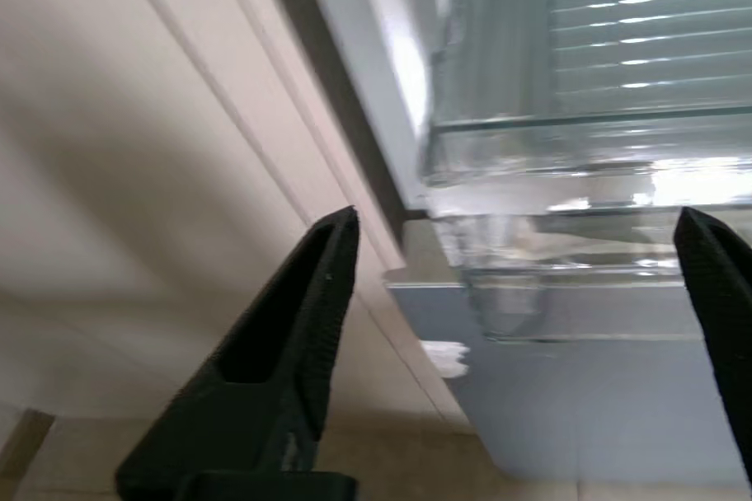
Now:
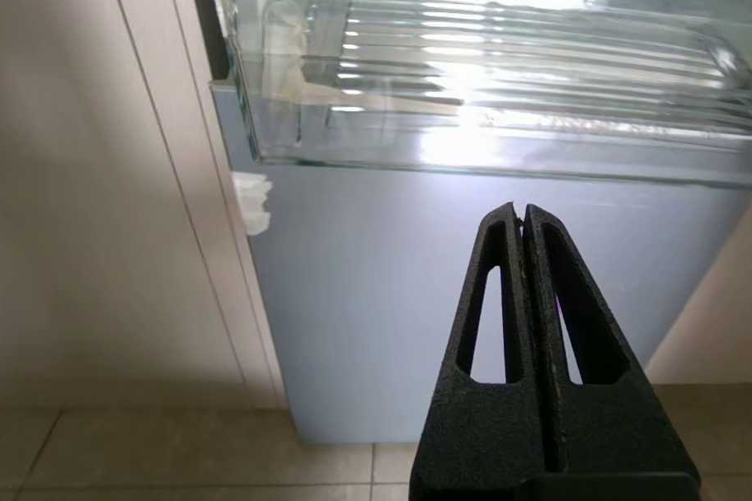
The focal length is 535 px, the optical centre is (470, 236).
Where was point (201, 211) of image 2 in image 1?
[385, 316]
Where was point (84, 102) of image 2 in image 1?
[254, 249]
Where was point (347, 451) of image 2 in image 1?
[551, 484]
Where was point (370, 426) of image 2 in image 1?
[574, 471]
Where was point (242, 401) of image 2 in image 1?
[442, 429]
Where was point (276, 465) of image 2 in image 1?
[482, 496]
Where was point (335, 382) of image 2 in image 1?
[537, 450]
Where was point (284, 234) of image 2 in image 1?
[478, 369]
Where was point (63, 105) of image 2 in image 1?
[236, 253]
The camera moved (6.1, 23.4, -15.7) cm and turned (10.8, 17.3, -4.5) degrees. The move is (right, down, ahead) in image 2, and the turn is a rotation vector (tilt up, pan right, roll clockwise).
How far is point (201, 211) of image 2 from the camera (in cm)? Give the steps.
In image 1: (385, 316)
Lens distortion: small
Without the rotation = (385, 316) rotated by (-10.8, -17.3, 4.5) degrees = (184, 424)
Parallax in y = 424 - 211 = 213 px
Pixels from centre = 424 - 236 = 188 px
Depth = (focal length · move down - pixels from centre · move ahead) / parallax = (535 · 23.4 - 188 · (-15.7)) / 213 = (12519 - (-2951.6)) / 213 = 15470.6 / 213 = 72.6 cm
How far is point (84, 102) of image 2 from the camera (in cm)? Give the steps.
In image 1: (254, 249)
Lens distortion: small
Without the rotation = (254, 249) rotated by (-10.8, -17.3, 4.5) degrees = (19, 337)
Parallax in y = 337 - 102 = 235 px
Pixels from centre = 337 - 236 = 101 px
Depth = (focal length · move down - pixels from centre · move ahead) / parallax = (535 · 23.4 - 101 · (-15.7)) / 235 = (12519 - (-1585.7)) / 235 = 14104.7 / 235 = 60.0 cm
